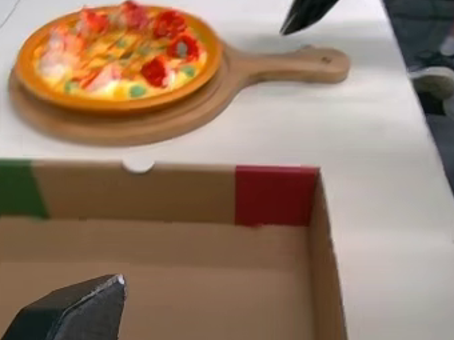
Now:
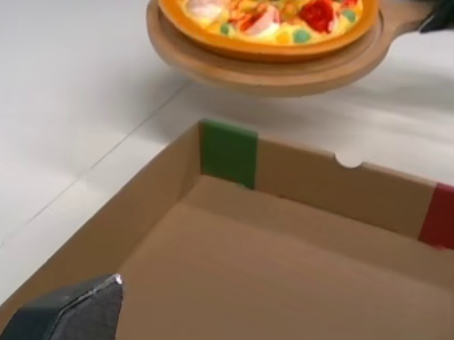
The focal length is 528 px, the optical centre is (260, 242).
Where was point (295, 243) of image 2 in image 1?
[110, 268]
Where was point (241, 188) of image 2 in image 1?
[34, 221]
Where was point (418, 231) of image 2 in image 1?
[232, 216]
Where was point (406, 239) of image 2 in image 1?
[223, 226]
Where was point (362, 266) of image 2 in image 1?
[186, 271]
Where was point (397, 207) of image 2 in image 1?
[204, 198]
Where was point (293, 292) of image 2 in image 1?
[120, 327]
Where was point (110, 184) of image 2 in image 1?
out of view
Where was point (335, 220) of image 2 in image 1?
[146, 228]
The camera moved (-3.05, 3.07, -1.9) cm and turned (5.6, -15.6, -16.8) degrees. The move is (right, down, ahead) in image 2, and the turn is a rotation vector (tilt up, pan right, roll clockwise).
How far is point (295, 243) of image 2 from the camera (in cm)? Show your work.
Match in image 1: (110, 268)
Lens distortion: small
With the camera's turn undone = (110, 268) rotated by (-5.6, 15.6, 16.8) degrees = (247, 295)
Parallax in y = 295 - 243 = 52 px
Pixels from centre = 295 - 242 = 53 px
Depth = (focal length * move down - pixels from centre * move ahead) / parallax = (528 * 3.07 - 53 * (-1.9)) / 52 = (1620.96 - (-100.7)) / 52 = 1721.66 / 52 = 33.1 cm
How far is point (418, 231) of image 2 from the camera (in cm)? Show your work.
Match in image 1: (232, 216)
Lens distortion: small
With the camera's turn undone = (232, 216) rotated by (-5.6, 15.6, 16.8) degrees = (377, 281)
Parallax in y = 281 - 231 = 50 px
Pixels from centre = 281 - 242 = 39 px
Depth = (focal length * move down - pixels from centre * move ahead) / parallax = (528 * 3.07 - 39 * (-1.9)) / 50 = (1620.96 - (-74.1)) / 50 = 1695.06 / 50 = 33.9 cm
